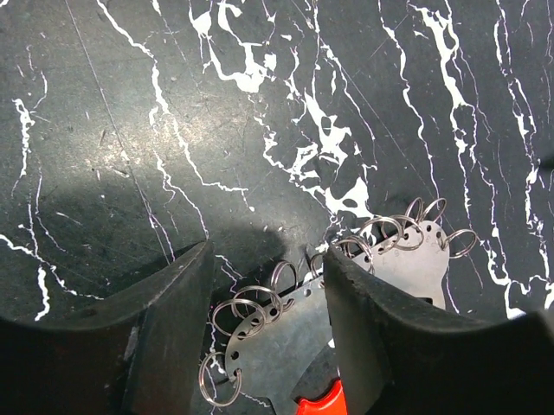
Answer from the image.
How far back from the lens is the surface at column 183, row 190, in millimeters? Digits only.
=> 146
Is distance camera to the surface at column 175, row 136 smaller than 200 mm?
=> Yes
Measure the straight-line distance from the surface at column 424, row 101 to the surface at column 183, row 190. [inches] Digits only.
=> 5.9
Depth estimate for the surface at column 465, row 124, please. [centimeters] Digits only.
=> 21.5
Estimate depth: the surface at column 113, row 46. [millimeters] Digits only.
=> 131
